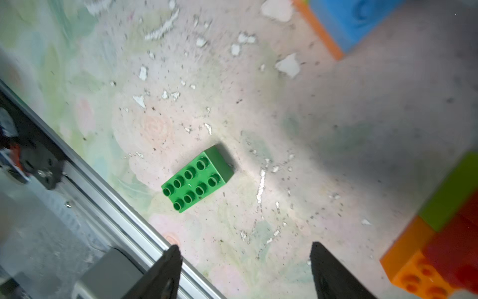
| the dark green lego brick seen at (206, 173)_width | 1.2 in |
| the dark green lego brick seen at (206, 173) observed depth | 5.7 in |
